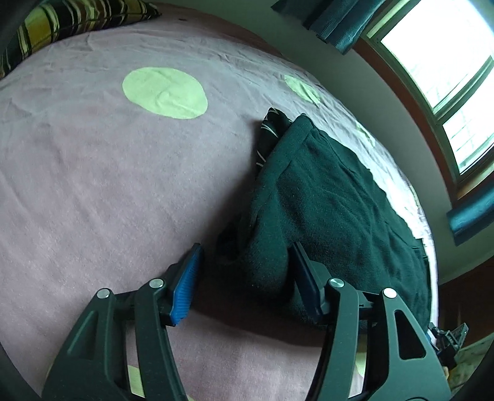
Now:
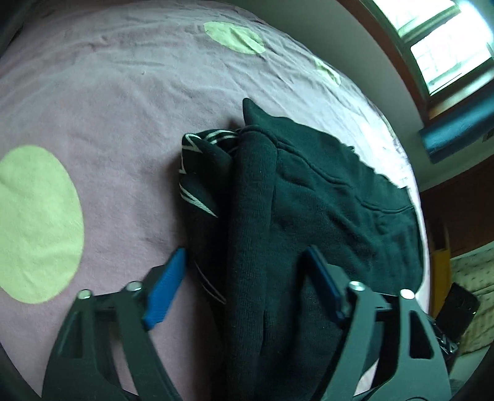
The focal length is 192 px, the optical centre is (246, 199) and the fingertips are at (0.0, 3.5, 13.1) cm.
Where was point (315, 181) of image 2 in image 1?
[331, 158]
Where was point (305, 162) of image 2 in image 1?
[329, 143]
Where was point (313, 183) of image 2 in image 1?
[329, 158]
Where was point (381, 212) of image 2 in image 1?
[390, 229]
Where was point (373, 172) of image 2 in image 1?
[386, 196]
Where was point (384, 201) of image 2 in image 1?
[396, 226]
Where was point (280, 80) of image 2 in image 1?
[326, 122]
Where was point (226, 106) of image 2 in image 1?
[290, 116]
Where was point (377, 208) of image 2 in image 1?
[388, 223]
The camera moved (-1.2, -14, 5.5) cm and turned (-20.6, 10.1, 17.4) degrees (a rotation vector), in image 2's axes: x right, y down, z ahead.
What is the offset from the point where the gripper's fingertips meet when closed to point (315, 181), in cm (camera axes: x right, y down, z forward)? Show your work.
In image 1: (331, 158)
Lens distortion: too large to triangulate
Depth ≈ 14.0 cm
Right of the camera ≈ 5.3 cm
Down from the camera ≈ -1.4 cm
From the fingertips = (right, down, depth) − fingertips = (5.3, -1.4, 14.0) − (0.0, 3.5, 13.1) = (5.3, -4.9, 0.9) cm
Between the fingers? no
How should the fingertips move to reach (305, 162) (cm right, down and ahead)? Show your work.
In image 1: (329, 143)
Lens distortion: too large to triangulate
Depth ≈ 13.7 cm
Right of the camera ≈ 4.4 cm
Down from the camera ≈ -2.8 cm
From the fingertips = (right, down, depth) − fingertips = (4.4, -2.8, 13.7) − (0.0, 3.5, 13.1) = (4.4, -6.3, 0.6) cm
Between the fingers? no
